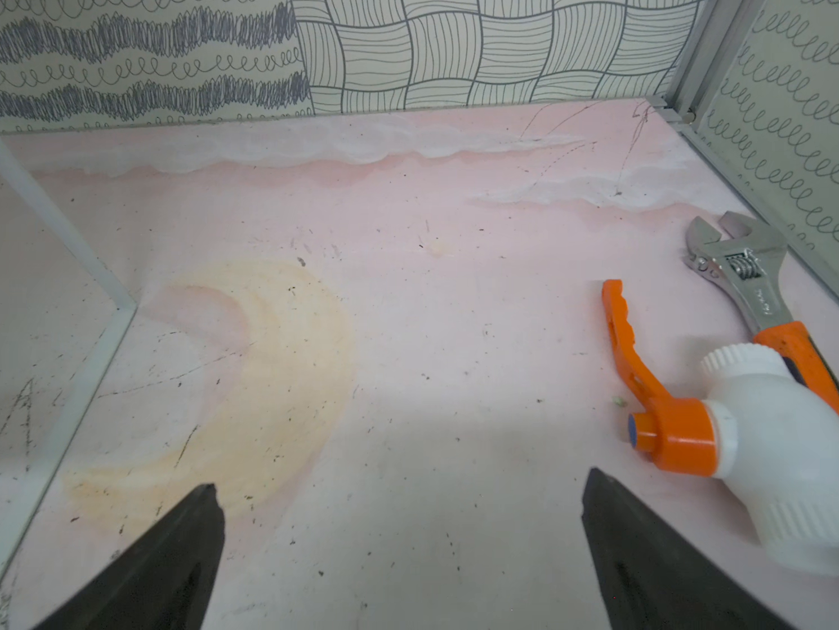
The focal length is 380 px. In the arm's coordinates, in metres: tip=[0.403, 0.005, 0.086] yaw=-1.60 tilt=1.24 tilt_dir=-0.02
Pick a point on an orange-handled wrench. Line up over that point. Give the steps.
Orange-handled wrench: at (742, 270)
Going straight down, the gripper lands at: (408, 564)
Error right in the image ≈ 0.194 m
Error up in the image ≈ 0.129 m
Image right, in the arm's axes = (cos(yaw), sin(yaw)) = (cos(-1.60), sin(-1.60)) = (-0.029, -1.000)
Image up, in the arm's axes = (-sin(yaw), cos(yaw)) = (1.000, -0.029)
Move = error right × image right + error up × image up = 0.194 × (-0.029, -1.000) + 0.129 × (1.000, -0.029) = (0.123, -0.198) m
New position = tip + move = (0.403, 0.005) + (0.123, -0.198) = (0.526, -0.193) m
Distance to move = √(0.123² + (-0.198)²) = 0.233 m
Lined up before moving (within 0.02 m)? 0.233 ≥ 0.02, so no
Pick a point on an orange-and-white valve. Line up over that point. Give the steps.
Orange-and-white valve: at (771, 439)
Going straight down, the gripper lands at: (408, 564)
Error right in the image ≈ 0.131 m
Error up in the image ≈ 0.029 m
Image right, in the arm's axes = (cos(yaw), sin(yaw)) = (cos(-1.60), sin(-1.60)) = (-0.029, -1.000)
Image up, in the arm's axes = (-sin(yaw), cos(yaw)) = (1.000, -0.029)
Move = error right × image right + error up × image up = 0.131 × (-0.029, -1.000) + 0.029 × (1.000, -0.029) = (0.025, -0.132) m
New position = tip + move = (0.403, 0.005) + (0.025, -0.132) = (0.428, -0.127) m
Distance to move = √(0.025² + (-0.132)²) = 0.134 m
Lined up before moving (within 0.02 m)? 0.134 ≥ 0.02, so no
